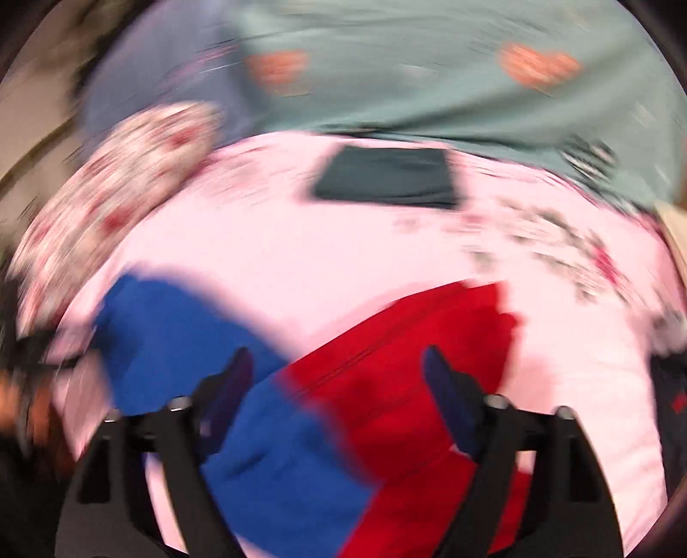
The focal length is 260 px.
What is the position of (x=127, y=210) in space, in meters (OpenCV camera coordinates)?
(-0.478, -0.158, 0.436)

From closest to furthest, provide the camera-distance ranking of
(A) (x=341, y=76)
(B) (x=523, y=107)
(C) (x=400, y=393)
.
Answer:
(C) (x=400, y=393), (B) (x=523, y=107), (A) (x=341, y=76)

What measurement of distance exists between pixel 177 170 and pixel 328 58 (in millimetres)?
451

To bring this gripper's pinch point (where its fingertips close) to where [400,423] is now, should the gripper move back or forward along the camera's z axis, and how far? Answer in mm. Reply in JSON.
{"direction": "forward", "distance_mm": 42}

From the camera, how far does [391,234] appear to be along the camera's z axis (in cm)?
33.4

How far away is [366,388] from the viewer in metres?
0.188

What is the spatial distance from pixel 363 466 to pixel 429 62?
2.054 feet

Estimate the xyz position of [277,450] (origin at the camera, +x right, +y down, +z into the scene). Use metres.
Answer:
(-0.048, 0.130, 0.167)

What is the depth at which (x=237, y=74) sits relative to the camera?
0.499 meters

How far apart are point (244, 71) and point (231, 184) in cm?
35.4

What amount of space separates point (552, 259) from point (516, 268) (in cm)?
7.2

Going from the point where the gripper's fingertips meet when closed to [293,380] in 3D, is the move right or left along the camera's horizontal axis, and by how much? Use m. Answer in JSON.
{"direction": "left", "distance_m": 0.038}

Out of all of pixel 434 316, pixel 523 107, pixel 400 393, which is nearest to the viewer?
pixel 400 393

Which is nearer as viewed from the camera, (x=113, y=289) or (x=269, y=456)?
(x=269, y=456)

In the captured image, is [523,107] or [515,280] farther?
[523,107]

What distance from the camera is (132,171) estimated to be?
0.445 metres

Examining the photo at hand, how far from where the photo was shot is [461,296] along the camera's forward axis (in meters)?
0.217

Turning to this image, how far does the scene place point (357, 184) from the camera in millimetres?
396

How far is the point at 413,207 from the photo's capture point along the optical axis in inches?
14.34

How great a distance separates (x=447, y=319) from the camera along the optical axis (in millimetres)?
207

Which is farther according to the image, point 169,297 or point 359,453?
point 169,297

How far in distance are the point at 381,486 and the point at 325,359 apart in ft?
0.366

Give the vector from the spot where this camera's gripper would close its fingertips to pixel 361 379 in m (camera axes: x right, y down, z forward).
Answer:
(0.015, 0.039, 0.063)

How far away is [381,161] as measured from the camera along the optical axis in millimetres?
426

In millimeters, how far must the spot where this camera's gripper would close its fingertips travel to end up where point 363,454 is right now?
98

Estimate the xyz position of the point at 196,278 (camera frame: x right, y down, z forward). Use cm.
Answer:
(-20.0, -0.2, 32.8)

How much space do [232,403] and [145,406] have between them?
0.681 feet
